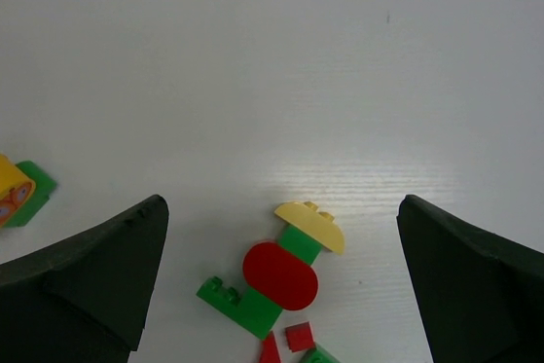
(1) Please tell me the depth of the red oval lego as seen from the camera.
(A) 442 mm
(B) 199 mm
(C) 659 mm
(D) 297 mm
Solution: D
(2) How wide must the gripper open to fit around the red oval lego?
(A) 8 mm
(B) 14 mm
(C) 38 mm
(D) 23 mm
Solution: C
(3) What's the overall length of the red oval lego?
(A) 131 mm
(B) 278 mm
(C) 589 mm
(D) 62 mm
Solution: D
